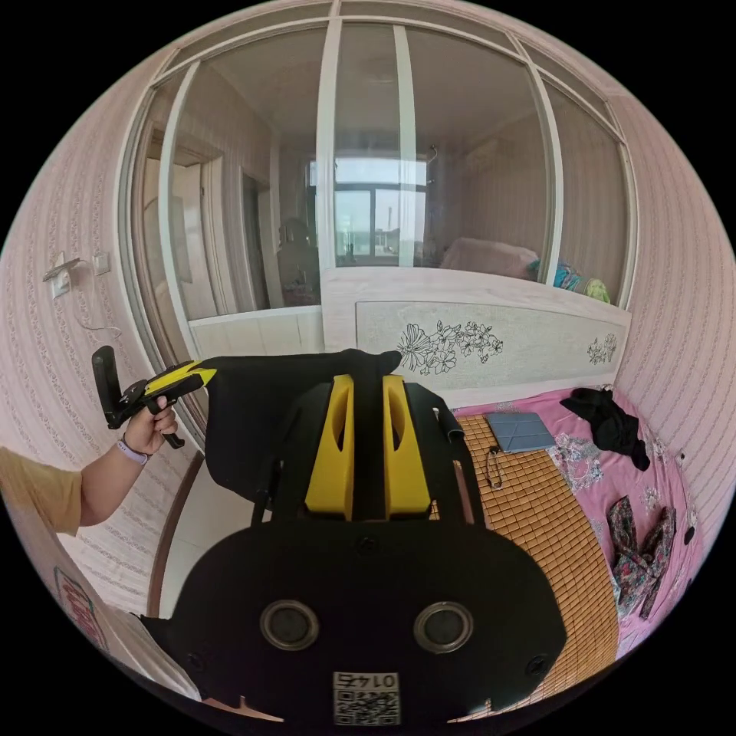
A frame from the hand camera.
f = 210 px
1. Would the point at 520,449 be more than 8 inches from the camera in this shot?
Yes.
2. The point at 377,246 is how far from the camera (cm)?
53 centimeters.
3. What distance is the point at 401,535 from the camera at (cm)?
5 centimeters.
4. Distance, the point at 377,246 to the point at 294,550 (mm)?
631 millimeters.
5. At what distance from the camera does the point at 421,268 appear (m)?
0.54 meters.
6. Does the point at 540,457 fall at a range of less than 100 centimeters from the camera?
Yes.
